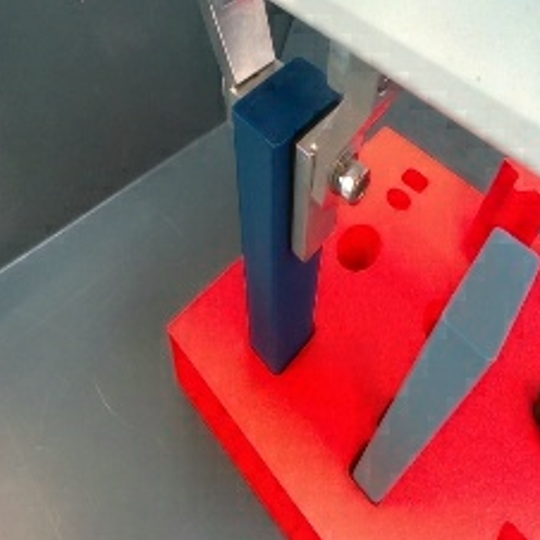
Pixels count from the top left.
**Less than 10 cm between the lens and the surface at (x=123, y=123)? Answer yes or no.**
no

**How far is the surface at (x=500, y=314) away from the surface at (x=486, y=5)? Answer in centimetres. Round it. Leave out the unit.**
6

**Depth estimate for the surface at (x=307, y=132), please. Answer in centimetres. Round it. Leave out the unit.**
12

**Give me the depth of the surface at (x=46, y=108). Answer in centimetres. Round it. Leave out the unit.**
27

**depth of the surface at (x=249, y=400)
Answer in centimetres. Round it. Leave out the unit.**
19

